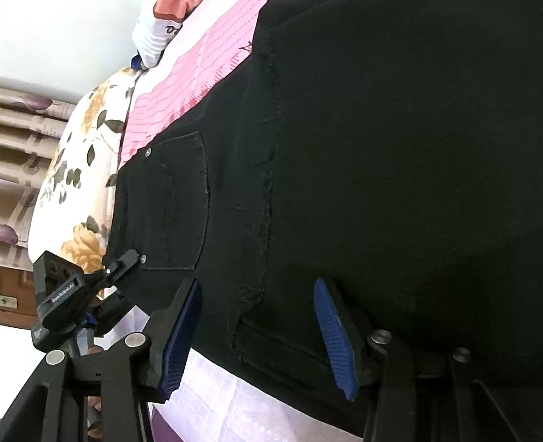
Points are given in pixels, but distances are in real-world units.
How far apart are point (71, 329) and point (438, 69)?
373 millimetres

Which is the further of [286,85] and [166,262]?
[166,262]

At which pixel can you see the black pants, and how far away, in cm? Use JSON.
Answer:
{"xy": [423, 156], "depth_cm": 9.3}

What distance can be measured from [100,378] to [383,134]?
0.131 meters

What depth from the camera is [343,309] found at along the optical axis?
0.094m

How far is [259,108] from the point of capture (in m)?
0.164

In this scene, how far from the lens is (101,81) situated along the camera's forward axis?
82.4 centimetres

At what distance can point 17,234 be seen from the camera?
0.714 m

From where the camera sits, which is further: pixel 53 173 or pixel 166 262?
pixel 53 173

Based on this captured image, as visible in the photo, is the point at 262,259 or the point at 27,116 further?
the point at 27,116

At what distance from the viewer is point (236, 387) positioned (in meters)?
0.158

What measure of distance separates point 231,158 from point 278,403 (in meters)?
0.151

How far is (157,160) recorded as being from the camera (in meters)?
0.257

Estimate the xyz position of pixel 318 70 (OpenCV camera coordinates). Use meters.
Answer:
(0.025, -0.077, 0.130)

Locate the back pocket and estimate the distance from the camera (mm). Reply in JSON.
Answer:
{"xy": [168, 197], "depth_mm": 238}

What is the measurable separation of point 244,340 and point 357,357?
90mm

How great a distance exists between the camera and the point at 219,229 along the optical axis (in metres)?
0.181

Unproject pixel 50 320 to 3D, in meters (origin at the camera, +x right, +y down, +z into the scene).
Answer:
(-0.230, 0.108, 0.218)

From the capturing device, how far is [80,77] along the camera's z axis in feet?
2.561
